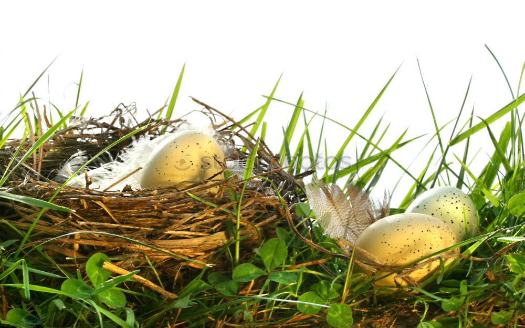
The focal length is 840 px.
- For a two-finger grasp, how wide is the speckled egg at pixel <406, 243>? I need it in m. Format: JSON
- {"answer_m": 0.027}
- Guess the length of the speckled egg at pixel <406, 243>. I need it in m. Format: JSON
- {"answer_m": 0.039}
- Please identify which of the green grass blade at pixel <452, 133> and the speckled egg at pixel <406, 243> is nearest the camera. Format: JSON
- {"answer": "speckled egg"}
